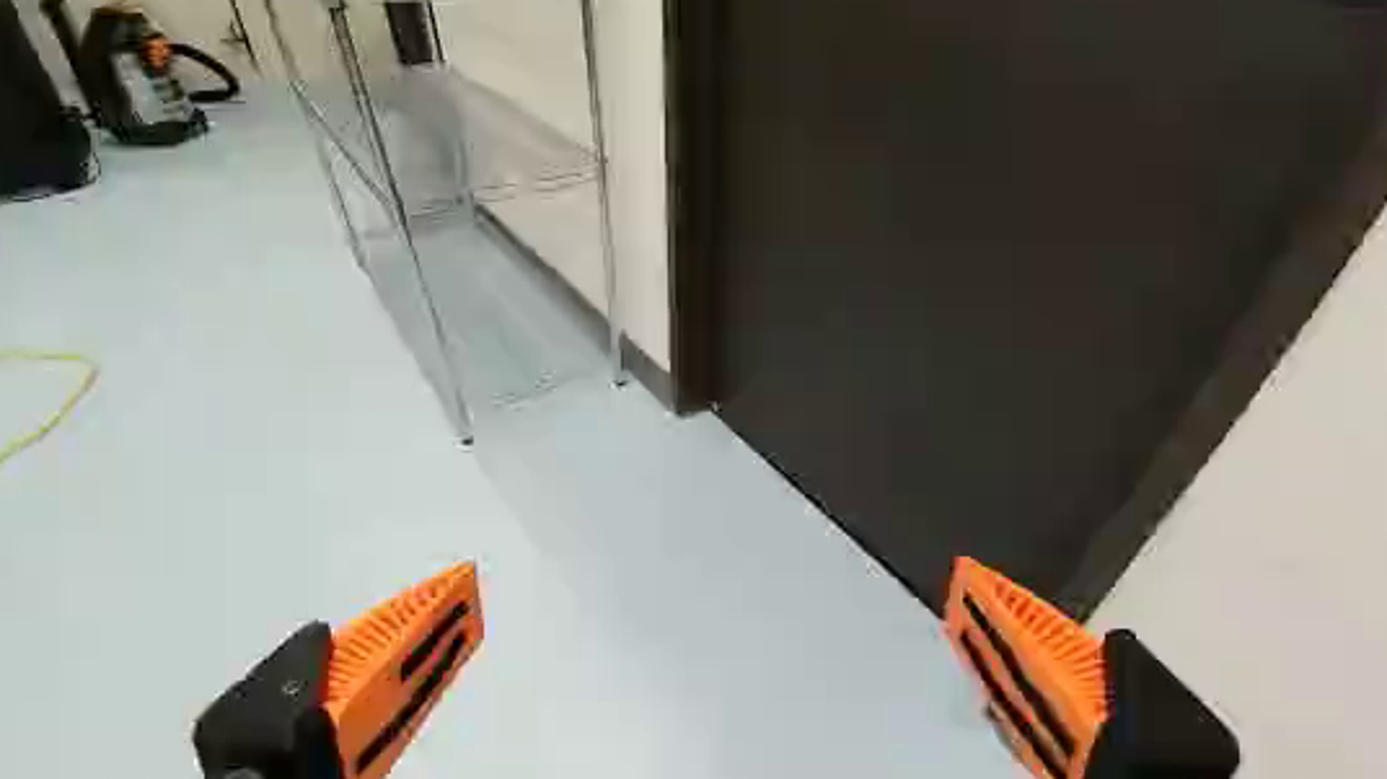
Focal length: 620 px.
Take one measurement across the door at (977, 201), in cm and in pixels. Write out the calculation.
Real span ≈ 86.9 cm
Opposite edges: (720, 201), (1385, 201)
Apparent span = 1385 - 720 = 665 px
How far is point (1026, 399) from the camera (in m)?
0.765
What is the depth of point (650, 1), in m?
0.978
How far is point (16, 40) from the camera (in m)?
2.316
